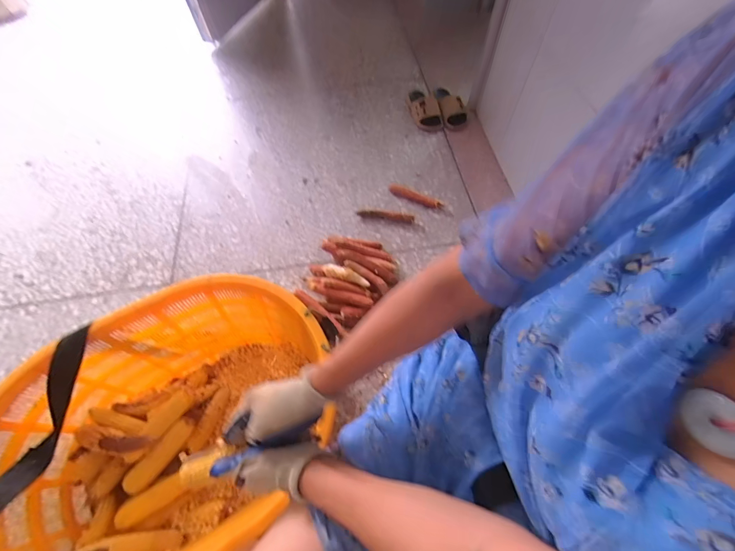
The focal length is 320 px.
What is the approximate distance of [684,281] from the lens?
0.145m

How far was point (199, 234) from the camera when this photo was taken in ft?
3.770

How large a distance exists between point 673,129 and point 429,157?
4.114 ft

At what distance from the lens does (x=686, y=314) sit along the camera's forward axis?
141 millimetres

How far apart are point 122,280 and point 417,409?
110.5 centimetres

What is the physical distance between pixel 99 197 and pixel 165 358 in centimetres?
88.8

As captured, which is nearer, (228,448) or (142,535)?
(228,448)

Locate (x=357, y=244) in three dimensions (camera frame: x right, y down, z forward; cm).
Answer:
(-3.4, -10.1, 103.6)

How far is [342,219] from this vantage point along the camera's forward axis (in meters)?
1.164

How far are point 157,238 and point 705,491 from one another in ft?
4.470

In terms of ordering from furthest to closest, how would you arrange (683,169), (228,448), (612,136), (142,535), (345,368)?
(142,535) > (228,448) > (345,368) > (612,136) > (683,169)

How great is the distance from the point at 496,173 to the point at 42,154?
1.998m

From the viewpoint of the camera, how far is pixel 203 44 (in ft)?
5.949

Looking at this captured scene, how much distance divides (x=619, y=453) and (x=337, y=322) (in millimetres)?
794

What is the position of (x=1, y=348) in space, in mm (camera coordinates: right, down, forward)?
(-1109, 221, 964)

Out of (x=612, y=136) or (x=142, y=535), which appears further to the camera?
(x=142, y=535)

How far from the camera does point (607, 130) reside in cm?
19.2

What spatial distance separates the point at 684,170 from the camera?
15.2cm

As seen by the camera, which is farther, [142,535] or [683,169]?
[142,535]

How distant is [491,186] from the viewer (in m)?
1.232

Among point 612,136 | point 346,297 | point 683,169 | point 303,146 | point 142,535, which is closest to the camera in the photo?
point 683,169

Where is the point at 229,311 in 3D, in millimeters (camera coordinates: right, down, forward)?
(-331, 85, 760)

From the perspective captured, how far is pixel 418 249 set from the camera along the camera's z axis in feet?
3.558
